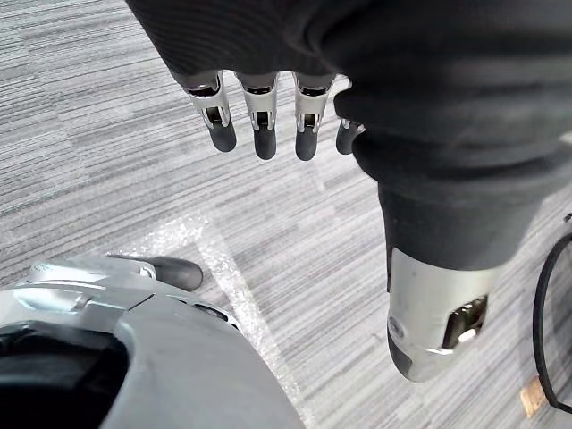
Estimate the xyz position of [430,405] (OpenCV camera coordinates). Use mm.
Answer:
(358, 477, 708)

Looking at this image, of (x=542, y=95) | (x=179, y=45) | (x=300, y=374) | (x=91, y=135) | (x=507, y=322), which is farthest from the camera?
(x=507, y=322)

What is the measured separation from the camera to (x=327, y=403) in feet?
1.992

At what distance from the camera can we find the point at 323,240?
1.996ft

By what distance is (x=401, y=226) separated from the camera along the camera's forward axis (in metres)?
0.070

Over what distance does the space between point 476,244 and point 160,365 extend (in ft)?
0.397

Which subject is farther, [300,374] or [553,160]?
[300,374]

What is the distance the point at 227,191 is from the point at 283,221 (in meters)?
0.131

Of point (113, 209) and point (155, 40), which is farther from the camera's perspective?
point (113, 209)

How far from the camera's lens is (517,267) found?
83.3 cm

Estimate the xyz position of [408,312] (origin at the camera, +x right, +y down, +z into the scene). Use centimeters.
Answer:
(3.5, 2.7, 8.3)

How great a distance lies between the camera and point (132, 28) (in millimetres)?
492

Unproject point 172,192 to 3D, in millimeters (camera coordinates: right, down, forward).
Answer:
(-226, -57, 508)

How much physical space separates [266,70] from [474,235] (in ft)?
0.241

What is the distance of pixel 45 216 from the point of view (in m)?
0.445

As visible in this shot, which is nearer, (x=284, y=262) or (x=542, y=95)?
(x=542, y=95)

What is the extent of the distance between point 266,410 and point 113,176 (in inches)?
19.74

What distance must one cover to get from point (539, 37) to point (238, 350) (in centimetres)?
16.2

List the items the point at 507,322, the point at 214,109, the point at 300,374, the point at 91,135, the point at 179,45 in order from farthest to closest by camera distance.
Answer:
1. the point at 507,322
2. the point at 300,374
3. the point at 91,135
4. the point at 214,109
5. the point at 179,45

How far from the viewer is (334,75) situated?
11.3 centimetres

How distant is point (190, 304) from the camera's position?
0.223 m

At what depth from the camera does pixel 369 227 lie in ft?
2.134

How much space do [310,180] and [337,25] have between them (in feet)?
1.812
